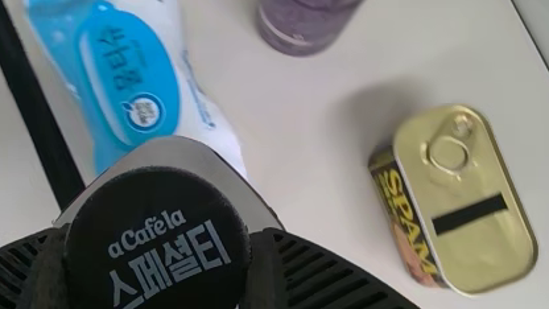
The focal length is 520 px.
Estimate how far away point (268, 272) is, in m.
0.10
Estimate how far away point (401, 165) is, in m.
0.28
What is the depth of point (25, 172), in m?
0.32
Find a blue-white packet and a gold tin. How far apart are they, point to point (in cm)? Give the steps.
Blue-white packet: pixel (111, 31), depth ≈ 27.3 cm
Gold tin: pixel (459, 227), depth ≈ 27.9 cm
Difference in the image plane ≈ 21.4 cm
Depth difference = 27.9 - 27.3 = 0.6 cm
Total distance = sqrt(difference in the image plane^2 + depth difference^2) = sqrt(21.4^2 + 0.6^2) = 21.4 cm
